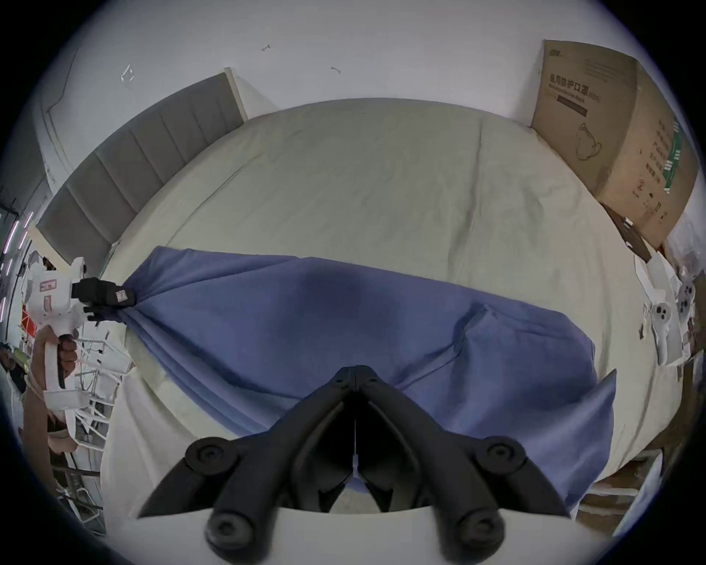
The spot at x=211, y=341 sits 0.184 metres from the camera.
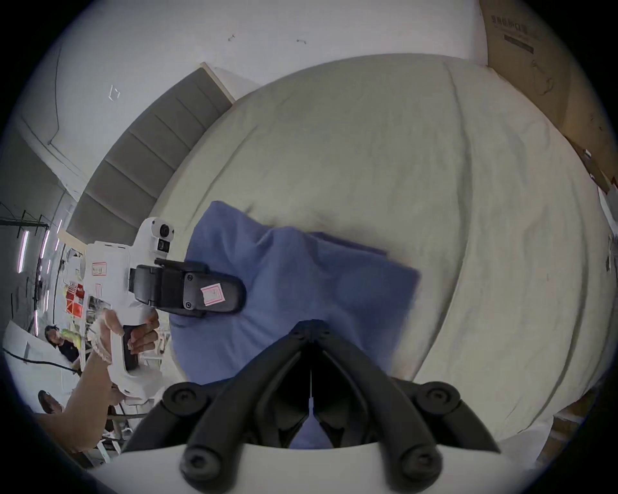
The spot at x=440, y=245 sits 0.149 metres from the camera.
